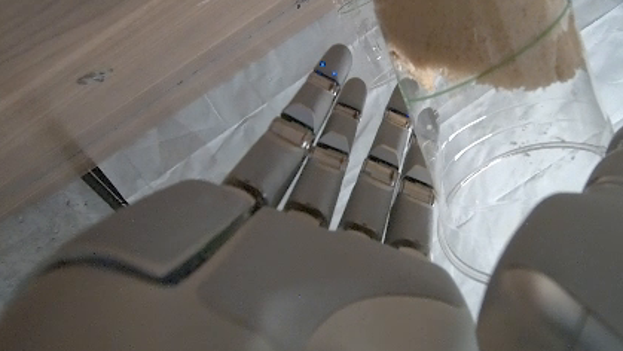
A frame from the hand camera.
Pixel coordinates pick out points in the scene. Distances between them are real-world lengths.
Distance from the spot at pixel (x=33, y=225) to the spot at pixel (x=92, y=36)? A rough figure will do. Around 71 cm, point to point.
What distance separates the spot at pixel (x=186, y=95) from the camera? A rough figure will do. I'd say 62 cm.
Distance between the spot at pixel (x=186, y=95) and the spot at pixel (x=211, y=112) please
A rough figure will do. I get 14 cm.
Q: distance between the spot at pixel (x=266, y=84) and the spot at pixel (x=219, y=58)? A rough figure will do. Best guess: 25 cm.
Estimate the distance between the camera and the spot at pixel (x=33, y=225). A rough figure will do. 77 cm or so.
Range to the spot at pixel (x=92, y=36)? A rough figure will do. Its depth is about 21 cm.
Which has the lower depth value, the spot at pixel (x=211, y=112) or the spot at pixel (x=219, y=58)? It's the spot at pixel (x=219, y=58).
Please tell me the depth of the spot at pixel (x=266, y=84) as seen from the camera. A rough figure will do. I'd say 73 cm.
